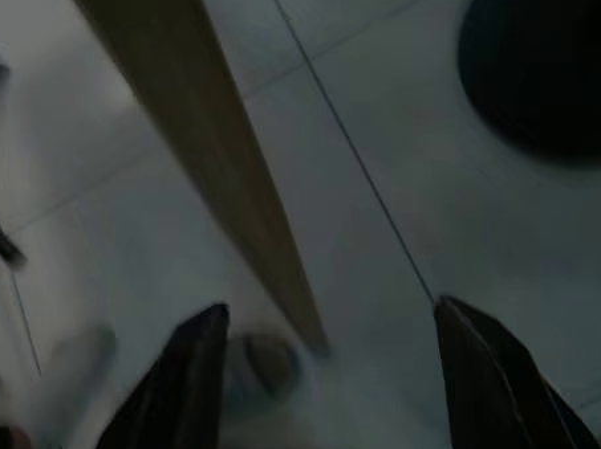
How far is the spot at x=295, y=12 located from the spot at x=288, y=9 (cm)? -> 1.1 cm
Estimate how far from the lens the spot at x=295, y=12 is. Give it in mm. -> 813 mm
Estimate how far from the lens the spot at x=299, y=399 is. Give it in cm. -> 61.5 cm
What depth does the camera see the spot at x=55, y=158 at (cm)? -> 84.5 cm
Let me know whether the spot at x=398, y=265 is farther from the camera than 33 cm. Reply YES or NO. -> YES
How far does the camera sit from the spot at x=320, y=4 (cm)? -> 81.0 cm
